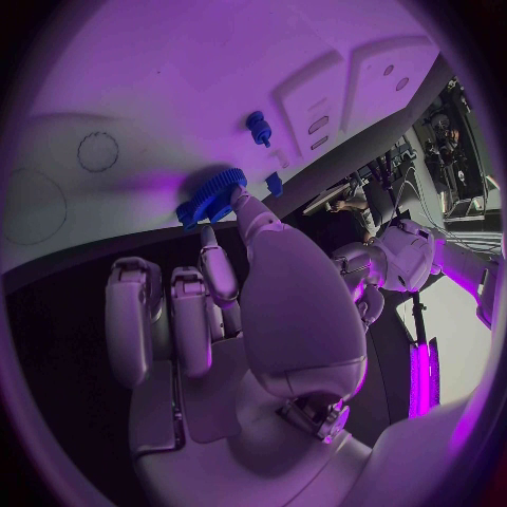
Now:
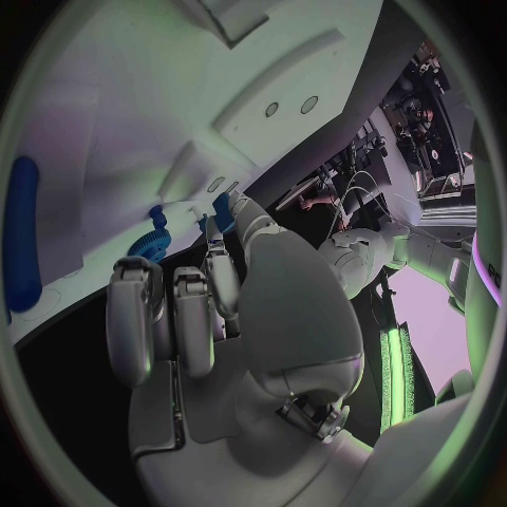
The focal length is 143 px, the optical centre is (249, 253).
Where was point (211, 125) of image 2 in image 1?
[353, 49]
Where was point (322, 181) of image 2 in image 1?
[353, 188]
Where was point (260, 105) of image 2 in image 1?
[387, 58]
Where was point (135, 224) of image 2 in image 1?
[225, 123]
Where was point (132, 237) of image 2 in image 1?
[207, 148]
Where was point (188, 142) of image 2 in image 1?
[334, 48]
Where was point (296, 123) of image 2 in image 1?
[387, 96]
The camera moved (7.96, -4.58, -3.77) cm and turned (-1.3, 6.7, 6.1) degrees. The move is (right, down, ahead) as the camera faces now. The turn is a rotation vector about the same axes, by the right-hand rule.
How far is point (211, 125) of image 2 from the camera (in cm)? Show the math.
In image 1: (353, 49)
Lens distortion: too large to triangulate
Estimated depth ~ 8.3 cm
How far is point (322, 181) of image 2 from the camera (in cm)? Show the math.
In image 1: (353, 188)
Lens distortion: too large to triangulate
Estimated depth ~ 127.3 cm
